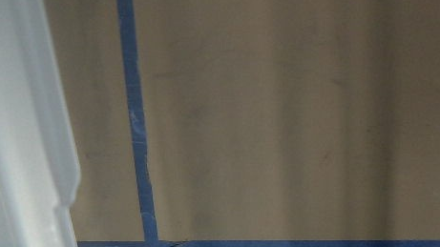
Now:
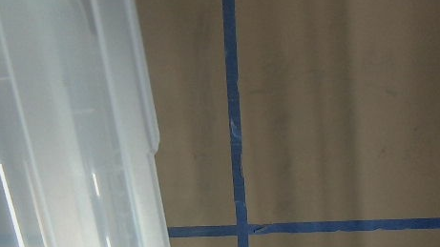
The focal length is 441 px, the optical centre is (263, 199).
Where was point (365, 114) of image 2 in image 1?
[304, 110]
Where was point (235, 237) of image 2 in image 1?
out of view
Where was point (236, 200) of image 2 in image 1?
[142, 212]
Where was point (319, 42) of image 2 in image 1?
[243, 12]
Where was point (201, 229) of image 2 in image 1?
[101, 245]
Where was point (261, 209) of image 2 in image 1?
[175, 223]
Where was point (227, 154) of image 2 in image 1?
[129, 155]
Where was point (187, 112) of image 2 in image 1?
[74, 99]
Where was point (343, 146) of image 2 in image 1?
[276, 149]
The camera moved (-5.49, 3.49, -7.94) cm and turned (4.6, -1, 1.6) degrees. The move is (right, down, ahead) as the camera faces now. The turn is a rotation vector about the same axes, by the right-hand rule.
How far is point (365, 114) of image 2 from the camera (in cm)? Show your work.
Same point in image 1: (304, 110)
Lens distortion: small
With the camera's turn undone = (304, 110) rotated by (-4.6, 1, -1.6) degrees = (309, 145)
Shift in x = 309 - 365 = -56 px
Pixels from centre = 309 - 263 = 46 px
Depth = (focal length · move right - pixels from centre · move ahead) / shift = (441 · (-5.49) - 46 · (-7.94)) / (-56) = (-2421.09 - (-365.24)) / (-56) = -2055.85 / (-56) = 36.7 cm
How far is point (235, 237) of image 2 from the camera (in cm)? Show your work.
Same point in image 1: out of view, so can't triangulate
Depth by eye ≈ 39.8 cm
